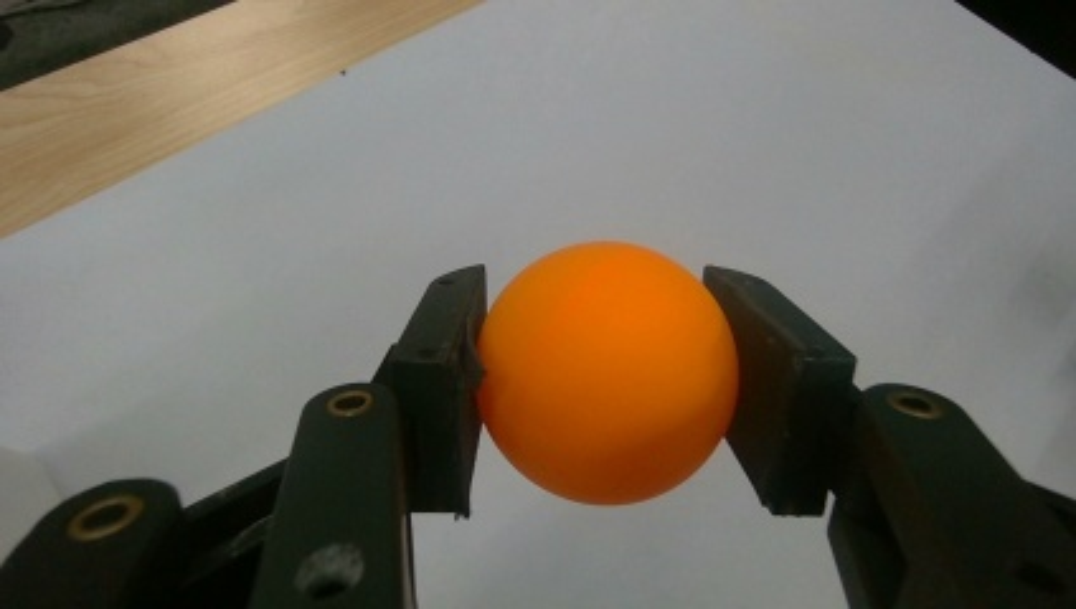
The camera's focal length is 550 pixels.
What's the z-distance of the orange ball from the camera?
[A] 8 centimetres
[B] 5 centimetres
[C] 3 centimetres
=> A
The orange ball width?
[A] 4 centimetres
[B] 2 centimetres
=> A
